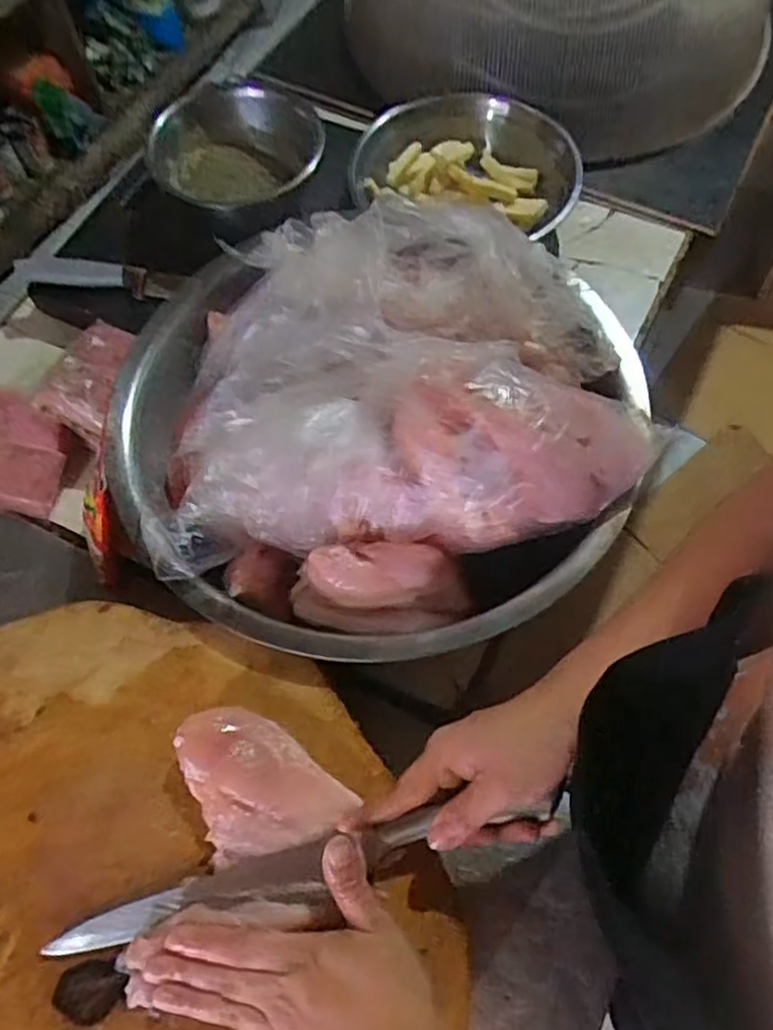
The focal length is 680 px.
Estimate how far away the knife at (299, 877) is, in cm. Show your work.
Edge pixels: (43, 957), (558, 807)
Physical size across the view ≈ 33.1 cm
Size in pixels = √((558 - 43)² + (957 - 807)²) = 536 px
Depth = focal length · physical size / size in pixels = 680 · 33.1 / 536 = 42.0 cm
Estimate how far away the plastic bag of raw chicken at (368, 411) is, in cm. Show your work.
Edge pixels: (172, 452), (656, 452)
Physical size across the view ≈ 37.9 cm
Size in pixels = 656 - 172 = 484 px
Depth = focal length · physical size / size in pixels = 680 · 37.9 / 484 = 53.2 cm
